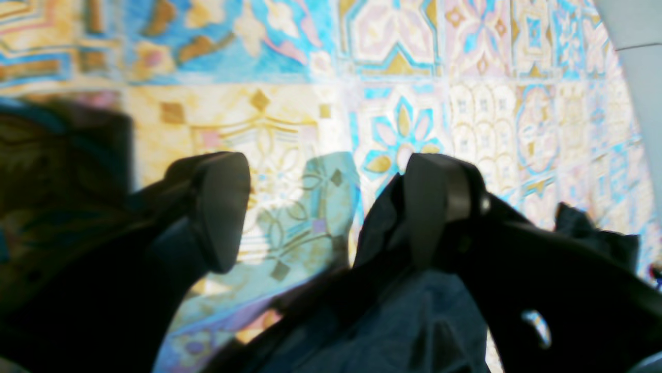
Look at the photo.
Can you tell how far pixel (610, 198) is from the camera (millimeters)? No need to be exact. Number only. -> 297
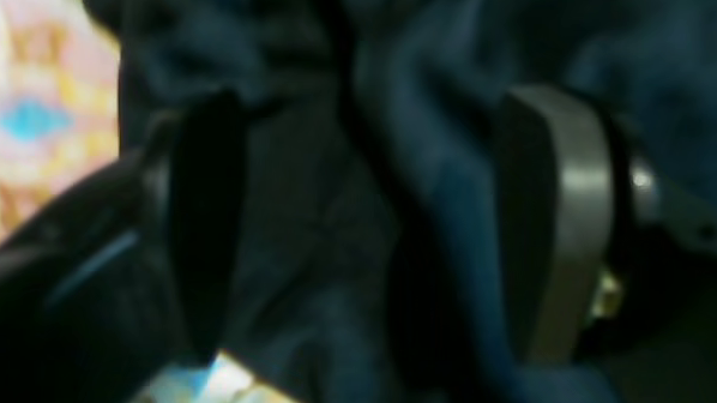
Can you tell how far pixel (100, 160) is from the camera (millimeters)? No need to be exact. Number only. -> 167
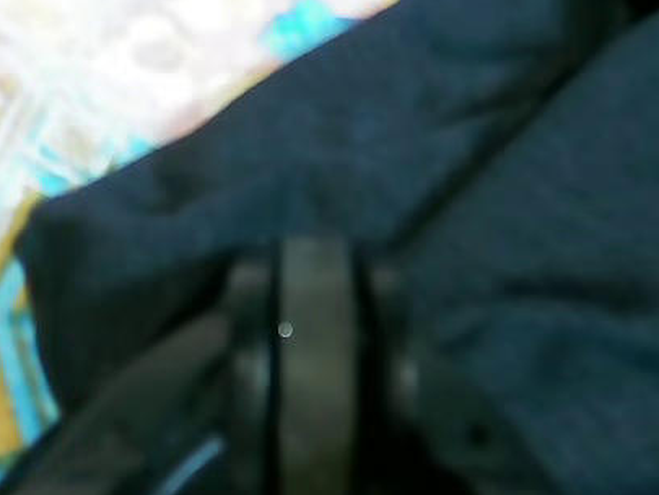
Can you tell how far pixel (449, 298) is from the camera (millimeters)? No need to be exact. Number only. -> 128
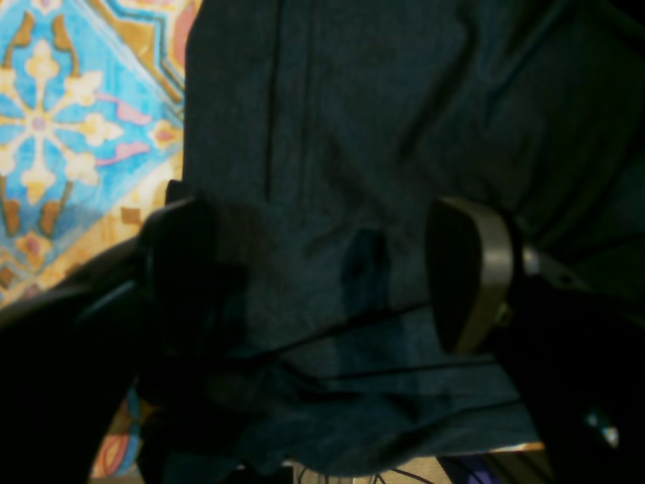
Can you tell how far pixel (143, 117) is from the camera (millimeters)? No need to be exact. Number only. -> 160
